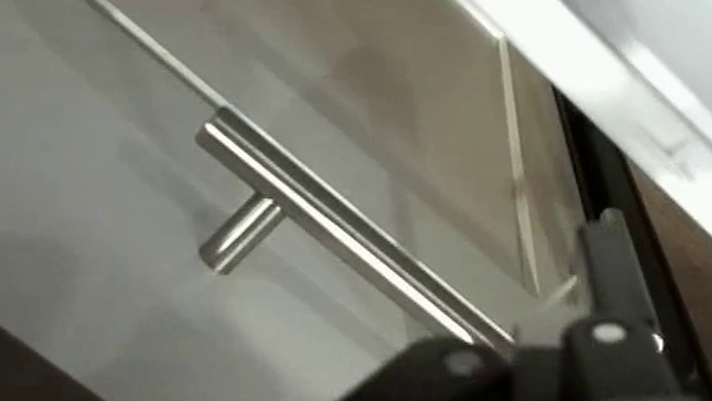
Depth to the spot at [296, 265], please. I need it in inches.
11.8
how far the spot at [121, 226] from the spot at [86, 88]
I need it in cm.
5.6
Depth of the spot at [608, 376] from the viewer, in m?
0.115
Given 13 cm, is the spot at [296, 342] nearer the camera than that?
No
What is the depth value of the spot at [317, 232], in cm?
26.1
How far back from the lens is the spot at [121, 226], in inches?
10.1
